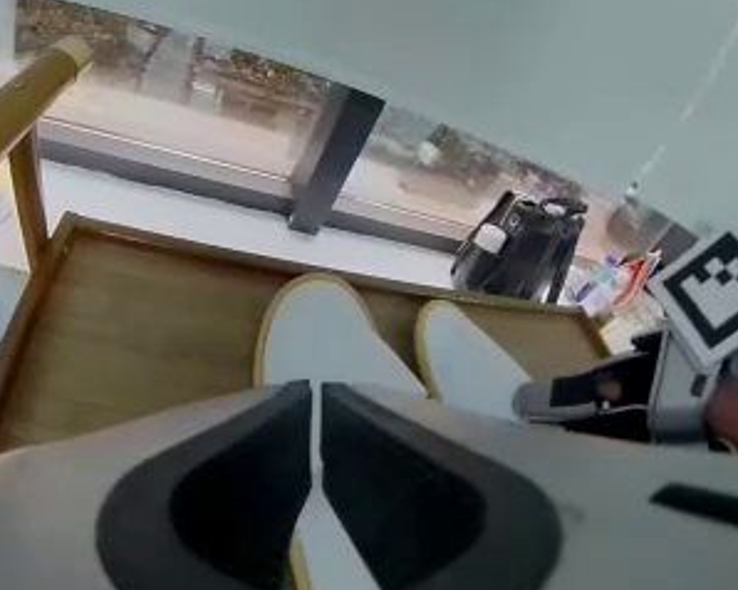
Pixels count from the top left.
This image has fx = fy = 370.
What is the distance between the camera and the surface at (60, 435)?
a. 2.5 centimetres
b. 4.8 centimetres
c. 17.6 centimetres
d. 9.2 centimetres
c

What is the distance between the camera and the surface at (585, 53)?
a. 36.9 centimetres
b. 59.7 centimetres
b

Is the distance from the camera to the surface at (73, 236) smaller than the distance from the camera to the surface at (451, 467)?
a. Yes
b. No
b

I'd like the distance from the camera to the surface at (429, 231).
a. 48.5 centimetres
b. 101.9 centimetres
b

How far away from the viewer does the surface at (130, 75) sit?
a. 118.3 centimetres
b. 66.5 centimetres
b

I need to know if the surface at (266, 105) is closer than 190 centimetres to the camera.
a. Yes
b. No
a

The surface at (266, 105) to the surface at (451, 467), how far?
a. 138.4 centimetres
b. 90.9 centimetres
b

